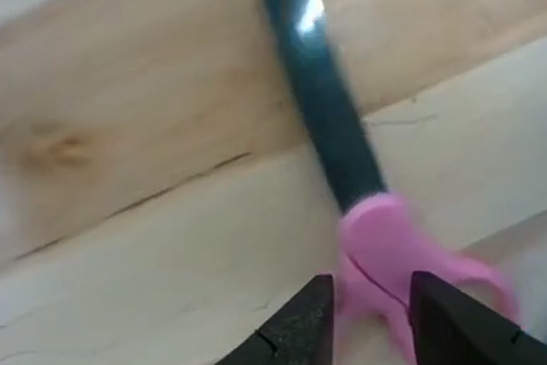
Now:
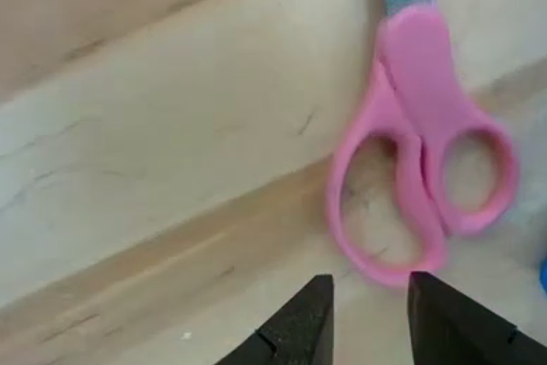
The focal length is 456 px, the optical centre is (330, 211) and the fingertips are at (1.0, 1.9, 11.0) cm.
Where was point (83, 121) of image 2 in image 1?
[38, 310]
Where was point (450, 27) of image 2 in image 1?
[416, 206]
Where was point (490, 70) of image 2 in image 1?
[461, 239]
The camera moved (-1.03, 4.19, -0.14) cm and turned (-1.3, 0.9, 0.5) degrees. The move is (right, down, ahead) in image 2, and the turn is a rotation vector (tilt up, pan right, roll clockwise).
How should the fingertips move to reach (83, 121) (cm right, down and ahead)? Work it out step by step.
In image 1: (38, 310)
Lens distortion: small
Without the rotation = (38, 310) rotated by (1.3, -0.9, -0.5) degrees = (30, 303)
Shift in y = 303 - 121 = 182 px
Pixels from centre = 303 - 211 = 92 px
Depth = (focal length * move down - pixels from centre * move ahead) / shift = (456 * 4.19 - 92 * (-0.14)) / 182 = (1910.64 - (-12.88)) / 182 = 1923.52 / 182 = 10.6 cm
Right of the camera = (x - centre x) * depth / focal length = (83 - 330) * 10.6 / 456 = -5.7 cm
Down from the camera = (y - centre y) * depth / focal length = (121 - 211) * 10.6 / 456 = -2.1 cm
From the fingertips = (right, down, depth) - fingertips = (-5.7, -2.1, 10.6) - (1.0, 1.9, 11.0) = (-6.7, -4.0, -0.4) cm
Is that point where the fingertips would close? no
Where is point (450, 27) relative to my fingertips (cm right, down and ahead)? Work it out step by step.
In image 1: (416, 206)
Lens distortion: small
Without the rotation = (416, 206) rotated by (1.3, -0.9, -0.5) degrees = (409, 195)
Shift in y = 195 - 27 = 168 px
Pixels from centre = 195 - 211 = -16 px
Depth = (focal length * move down - pixels from centre * move ahead) / shift = (456 * 4.19 - (-16) * (-0.14)) / 168 = (1910.64 - 2.24) / 168 = 1908.4 / 168 = 11.4 cm
Right of the camera = (x - centre x) * depth / focal length = (450 - 330) * 11.4 / 456 = 3.0 cm
Down from the camera = (y - centre y) * depth / focal length = (27 - 211) * 11.4 / 456 = -4.6 cm
From the fingertips = (right, down, depth) - fingertips = (3.0, -4.6, 11.4) - (1.0, 1.9, 11.0) = (2.0, -6.5, 0.4) cm
Is that point where the fingertips would close? no
